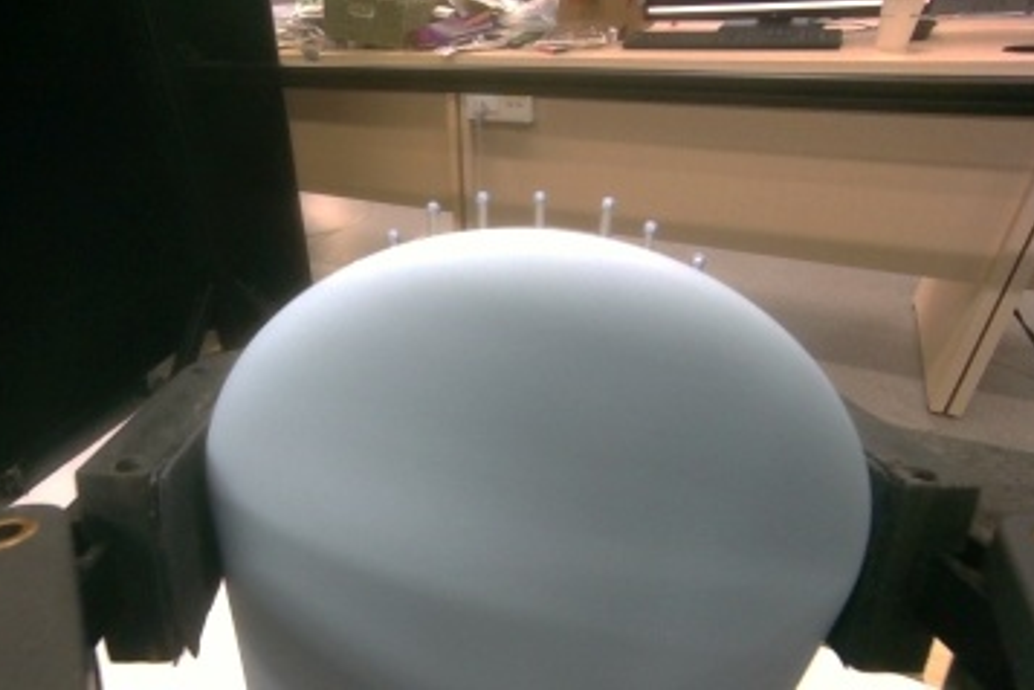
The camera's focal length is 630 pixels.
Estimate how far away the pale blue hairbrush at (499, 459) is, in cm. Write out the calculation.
True size ≈ 7.4 cm
Opposite edges: (209, 459), (864, 459)
Size in the image = 864 - 209 = 655 px
Distance = focal length · true size / size in the image = 630 · 7.4 / 655 = 7.1 cm
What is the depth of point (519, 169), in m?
1.62
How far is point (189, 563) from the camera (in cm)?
7.5
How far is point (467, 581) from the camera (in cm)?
6.5
